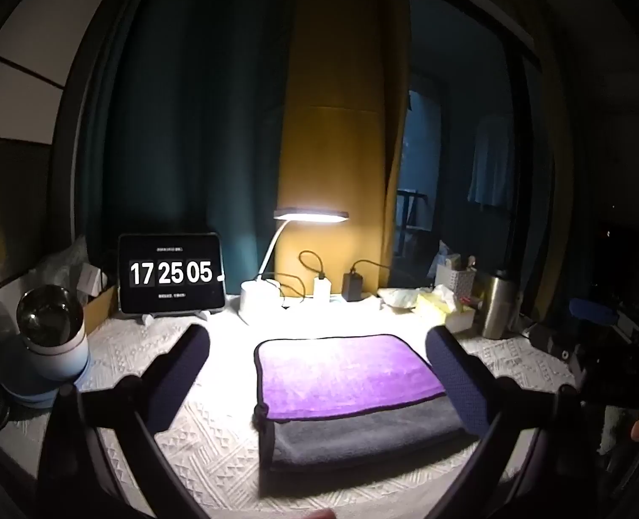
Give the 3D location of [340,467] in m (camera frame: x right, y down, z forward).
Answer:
(0.023, 0.223, 0.211)

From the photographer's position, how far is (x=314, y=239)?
24.89 inches

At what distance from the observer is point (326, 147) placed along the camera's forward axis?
0.554 m

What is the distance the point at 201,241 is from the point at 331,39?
1.947 ft

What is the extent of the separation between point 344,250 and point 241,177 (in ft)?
1.001

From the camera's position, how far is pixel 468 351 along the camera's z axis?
462 millimetres

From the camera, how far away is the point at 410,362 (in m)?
0.427

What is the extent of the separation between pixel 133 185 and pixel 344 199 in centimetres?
51.8

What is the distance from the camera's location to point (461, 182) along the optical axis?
1.934m

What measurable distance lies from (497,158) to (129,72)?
2.093 metres

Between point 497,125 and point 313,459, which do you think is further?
point 497,125

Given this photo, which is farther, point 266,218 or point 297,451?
point 266,218

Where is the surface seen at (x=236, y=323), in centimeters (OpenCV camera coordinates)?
(-17.5, 13.6, 51.8)

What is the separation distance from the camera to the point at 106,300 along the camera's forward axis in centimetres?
39.7

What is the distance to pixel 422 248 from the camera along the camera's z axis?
2409mm

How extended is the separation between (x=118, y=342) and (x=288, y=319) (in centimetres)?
37.2

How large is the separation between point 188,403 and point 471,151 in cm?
232.2

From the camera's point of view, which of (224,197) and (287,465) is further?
(224,197)

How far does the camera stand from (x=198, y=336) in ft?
0.294

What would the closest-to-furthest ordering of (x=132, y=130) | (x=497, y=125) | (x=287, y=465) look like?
(x=287, y=465) < (x=132, y=130) < (x=497, y=125)

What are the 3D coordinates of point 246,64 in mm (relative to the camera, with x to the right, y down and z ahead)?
(-170, -460, 466)

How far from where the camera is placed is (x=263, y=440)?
23.5cm

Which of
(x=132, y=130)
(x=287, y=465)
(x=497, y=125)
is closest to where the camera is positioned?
(x=287, y=465)
